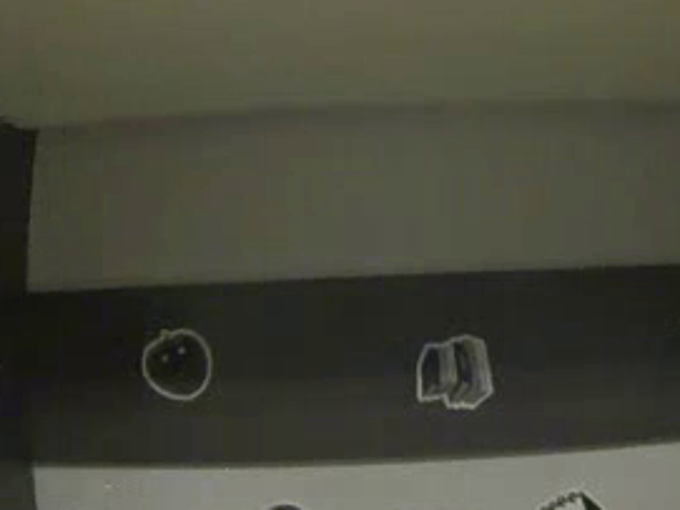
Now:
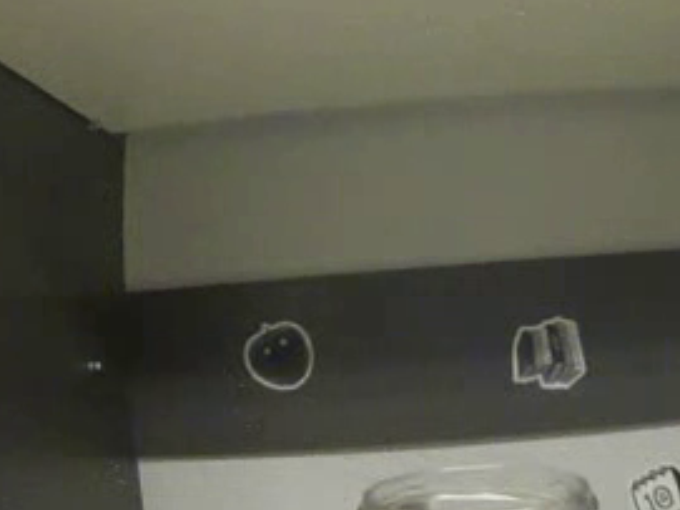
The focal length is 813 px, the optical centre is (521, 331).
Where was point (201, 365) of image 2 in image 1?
[99, 371]
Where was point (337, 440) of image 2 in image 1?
[234, 454]
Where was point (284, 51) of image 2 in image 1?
[193, 48]
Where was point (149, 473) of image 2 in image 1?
[43, 480]
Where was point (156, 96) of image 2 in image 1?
[65, 92]
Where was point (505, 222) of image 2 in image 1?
[415, 234]
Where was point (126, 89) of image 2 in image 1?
[35, 83]
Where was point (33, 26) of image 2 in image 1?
out of view
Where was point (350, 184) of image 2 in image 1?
[258, 190]
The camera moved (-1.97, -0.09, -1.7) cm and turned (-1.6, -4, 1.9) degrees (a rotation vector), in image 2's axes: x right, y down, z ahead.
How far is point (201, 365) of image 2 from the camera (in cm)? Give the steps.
Same point in image 1: (99, 371)
Lens distortion: too large to triangulate
Depth by eye ~ 43.6 cm
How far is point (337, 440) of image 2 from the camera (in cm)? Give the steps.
Same point in image 1: (234, 454)
Lens distortion: too large to triangulate
Depth by eye ~ 44.3 cm
